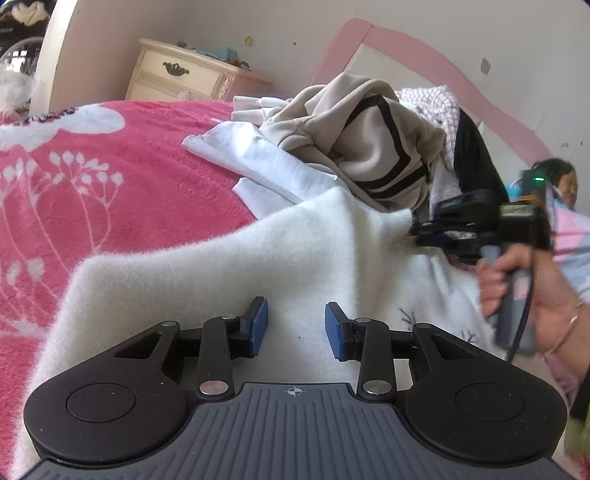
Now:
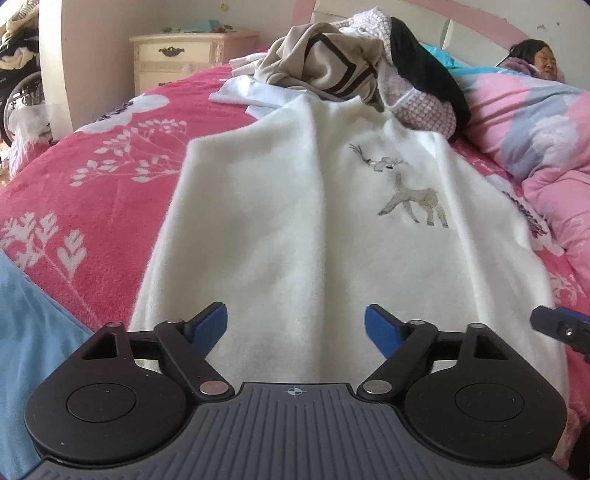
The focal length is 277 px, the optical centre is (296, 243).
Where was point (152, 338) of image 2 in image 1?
on the gripper
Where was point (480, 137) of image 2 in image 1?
hidden
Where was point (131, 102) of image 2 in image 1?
[74, 111]
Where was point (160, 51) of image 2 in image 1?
[165, 64]
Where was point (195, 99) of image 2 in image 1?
[163, 137]
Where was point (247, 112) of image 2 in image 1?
[237, 190]
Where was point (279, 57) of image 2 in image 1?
[307, 113]
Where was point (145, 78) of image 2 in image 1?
[138, 91]
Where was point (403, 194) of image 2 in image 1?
hidden
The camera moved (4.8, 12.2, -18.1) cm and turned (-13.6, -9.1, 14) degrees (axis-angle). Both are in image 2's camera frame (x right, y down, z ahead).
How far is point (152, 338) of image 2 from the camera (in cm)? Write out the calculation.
In image 1: it moves with the camera, so can't triangulate
Depth by eye: about 8.3 cm
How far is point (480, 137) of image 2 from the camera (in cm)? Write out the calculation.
In image 1: hidden, so can't triangulate
Depth by eye: about 53.2 cm
